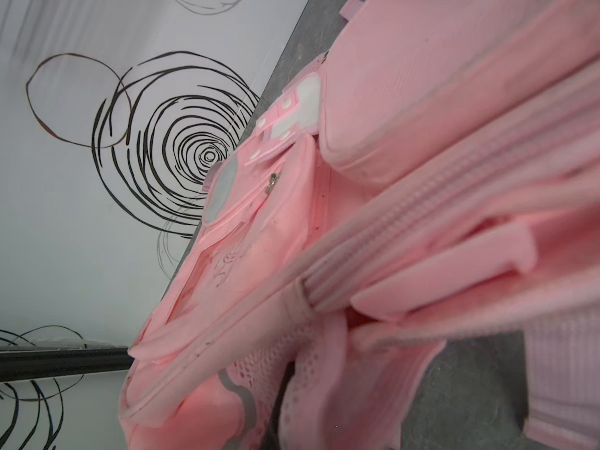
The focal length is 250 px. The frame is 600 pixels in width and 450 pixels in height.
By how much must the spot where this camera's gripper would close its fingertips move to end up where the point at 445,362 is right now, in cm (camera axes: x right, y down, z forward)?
(10.2, 3.9, 8.2)

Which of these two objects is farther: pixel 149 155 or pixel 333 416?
pixel 149 155

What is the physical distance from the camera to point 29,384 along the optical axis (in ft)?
1.409

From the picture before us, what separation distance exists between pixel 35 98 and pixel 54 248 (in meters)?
0.217

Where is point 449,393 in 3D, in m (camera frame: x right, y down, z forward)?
(0.103, 0.109, 0.169)

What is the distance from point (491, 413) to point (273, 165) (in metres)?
0.237

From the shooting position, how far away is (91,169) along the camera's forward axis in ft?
1.364

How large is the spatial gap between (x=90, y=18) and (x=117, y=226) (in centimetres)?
29.2

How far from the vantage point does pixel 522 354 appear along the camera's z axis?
0.494 feet

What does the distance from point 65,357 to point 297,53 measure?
0.658 metres

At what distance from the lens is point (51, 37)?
0.341 m

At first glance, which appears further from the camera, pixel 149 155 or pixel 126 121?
pixel 149 155

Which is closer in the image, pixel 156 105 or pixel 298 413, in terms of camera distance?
pixel 298 413

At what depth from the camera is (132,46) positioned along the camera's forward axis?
38.6 centimetres

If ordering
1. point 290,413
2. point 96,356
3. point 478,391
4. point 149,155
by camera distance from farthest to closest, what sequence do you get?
point 96,356, point 149,155, point 478,391, point 290,413

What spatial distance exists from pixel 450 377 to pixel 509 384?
0.109 feet

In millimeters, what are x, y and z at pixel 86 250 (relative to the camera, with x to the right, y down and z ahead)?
(-379, 42, 455)

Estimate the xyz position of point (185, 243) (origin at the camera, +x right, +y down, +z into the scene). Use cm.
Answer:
(-24.2, 3.6, 53.9)

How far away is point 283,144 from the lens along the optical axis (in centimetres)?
24.4

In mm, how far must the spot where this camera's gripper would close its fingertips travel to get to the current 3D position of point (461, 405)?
141

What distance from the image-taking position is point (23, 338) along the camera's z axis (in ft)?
1.487

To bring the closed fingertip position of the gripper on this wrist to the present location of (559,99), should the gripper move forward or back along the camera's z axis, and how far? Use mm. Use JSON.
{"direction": "back", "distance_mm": 44}

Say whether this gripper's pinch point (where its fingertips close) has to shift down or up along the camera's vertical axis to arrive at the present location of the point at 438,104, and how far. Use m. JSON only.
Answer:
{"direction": "up", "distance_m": 0.083}

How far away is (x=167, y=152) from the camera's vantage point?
0.463 meters

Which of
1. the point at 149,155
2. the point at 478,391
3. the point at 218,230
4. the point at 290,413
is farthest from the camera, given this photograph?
the point at 149,155

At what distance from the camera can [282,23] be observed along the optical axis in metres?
0.479

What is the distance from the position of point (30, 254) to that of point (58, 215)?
0.245ft
